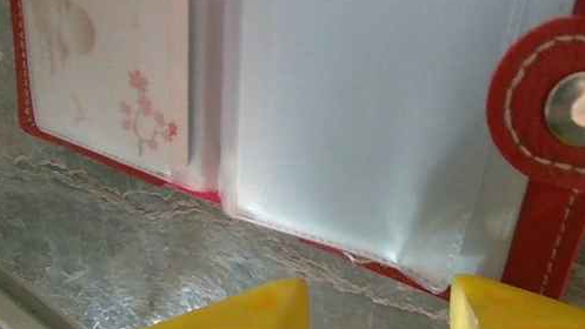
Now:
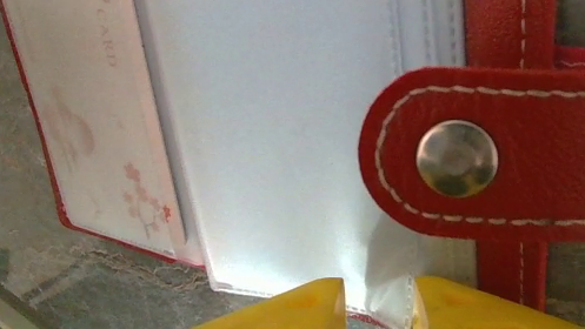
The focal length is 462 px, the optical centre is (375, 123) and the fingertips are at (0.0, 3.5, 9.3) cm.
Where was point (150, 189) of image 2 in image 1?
[157, 102]
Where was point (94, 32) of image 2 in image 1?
out of view
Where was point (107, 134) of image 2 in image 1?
[116, 34]
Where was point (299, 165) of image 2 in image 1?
[370, 103]
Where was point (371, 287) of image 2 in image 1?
[410, 241]
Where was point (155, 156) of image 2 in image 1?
[174, 67]
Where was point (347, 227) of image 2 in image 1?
[404, 176]
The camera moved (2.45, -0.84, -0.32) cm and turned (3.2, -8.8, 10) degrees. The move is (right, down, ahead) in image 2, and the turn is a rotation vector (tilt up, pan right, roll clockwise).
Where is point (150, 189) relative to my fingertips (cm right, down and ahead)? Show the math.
Match in image 1: (157, 102)
Lens distortion: small
With the camera's turn undone = (157, 102) rotated by (-3.2, 8.8, -10) degrees = (240, 158)
Disparity in x = 240 - 150 = 90 px
Pixels from centre = 240 - 375 = -135 px
Depth = (focal length * move right - pixels from centre * move ahead) / disparity = (462 * 2.45 - (-135) * (-0.32)) / 90 = (1131.9 - 43.2) / 90 = 1088.7 / 90 = 12.1 cm
Right of the camera = (x - centre x) * depth / focal length = (150 - 375) * 12.1 / 462 = -5.9 cm
Down from the camera = (y - centre y) * depth / focal length = (189 - 123) * 12.1 / 462 = 1.7 cm
Offset = (right, down, depth) - fingertips = (-5.9, 1.7, 12.1) - (0.0, 3.5, 9.3) = (-5.9, -1.8, 2.8) cm
Between the fingers? no
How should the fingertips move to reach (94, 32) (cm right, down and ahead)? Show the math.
Match in image 1: out of view, so can't triangulate
Depth by eye: about 11.2 cm
Right of the camera = (x - centre x) * depth / focal length = (94 - 375) * 11.2 / 462 = -6.8 cm
Down from the camera = (y - centre y) * depth / focal length = (32 - 123) * 11.2 / 462 = -2.2 cm
Offset = (right, down, depth) - fingertips = (-6.8, -2.2, 11.2) - (0.0, 3.5, 9.3) = (-6.8, -5.7, 1.9) cm
Between the fingers? no
